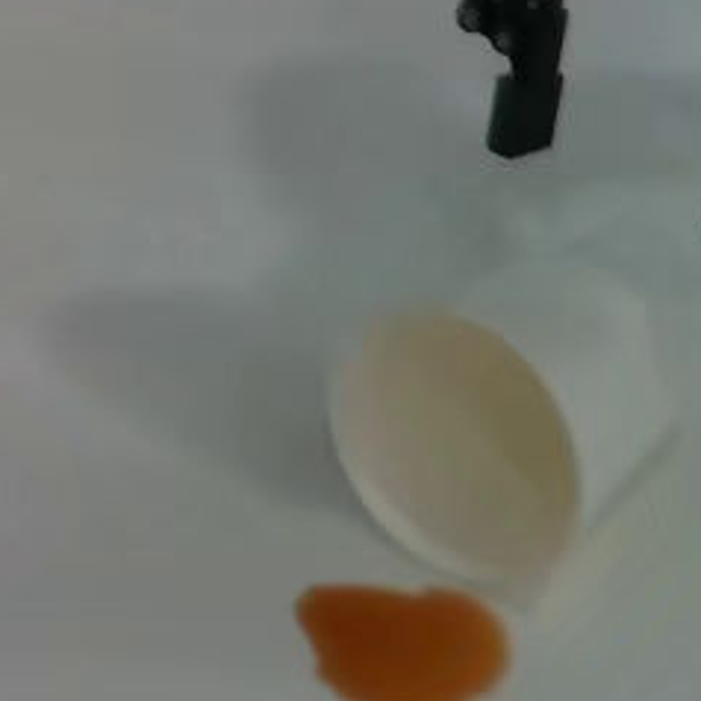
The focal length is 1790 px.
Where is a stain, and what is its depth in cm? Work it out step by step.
Pixel: (404, 652)
Opposite edges: (316, 653), (508, 653)
Apparent size = 508 - 316 = 192 px
Actual size: about 4.4 cm
Depth = focal length * actual size / apparent size = 1790 * 4.4 / 192 = 41.0 cm
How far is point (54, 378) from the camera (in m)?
0.474
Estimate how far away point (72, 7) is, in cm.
61.9
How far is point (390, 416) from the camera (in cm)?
43.3
